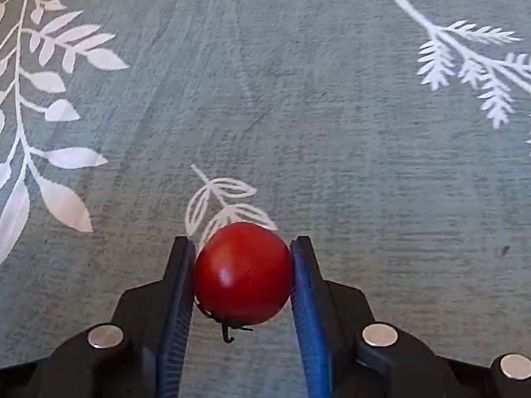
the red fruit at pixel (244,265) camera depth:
106 millimetres
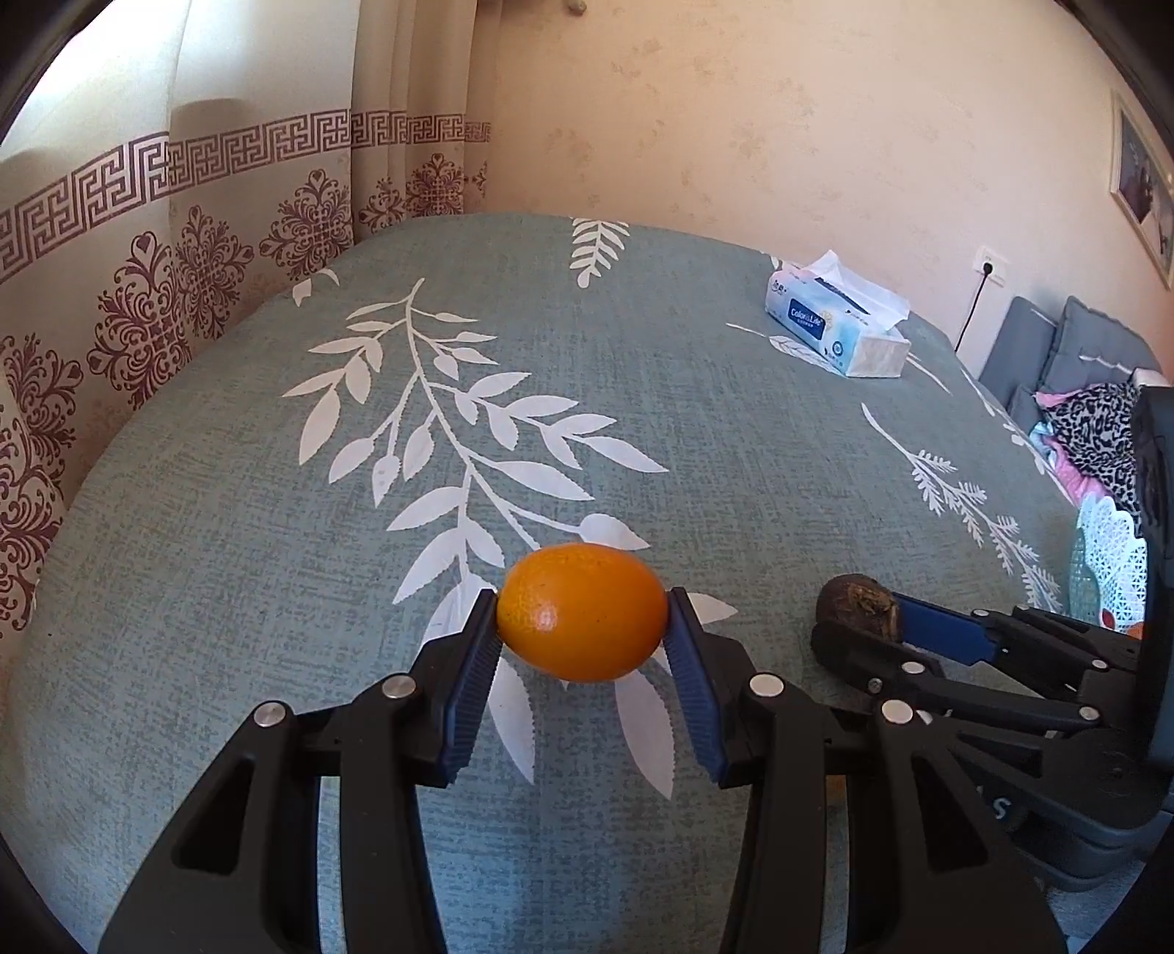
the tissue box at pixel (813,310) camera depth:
333 millimetres
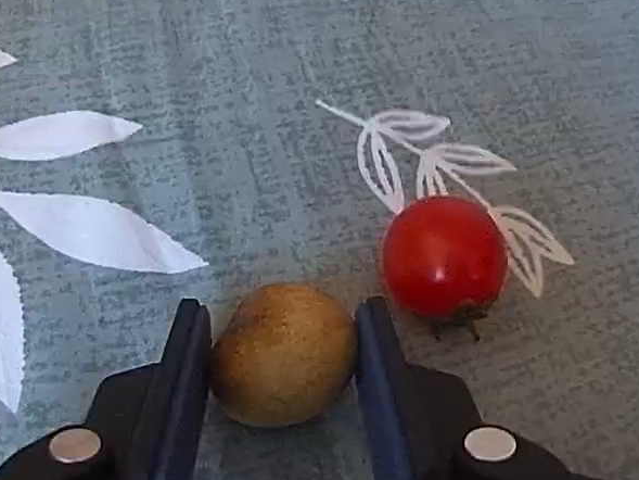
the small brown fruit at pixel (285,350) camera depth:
111 millimetres
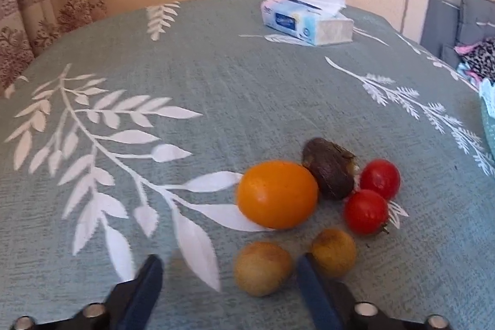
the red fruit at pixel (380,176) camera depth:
141 millimetres
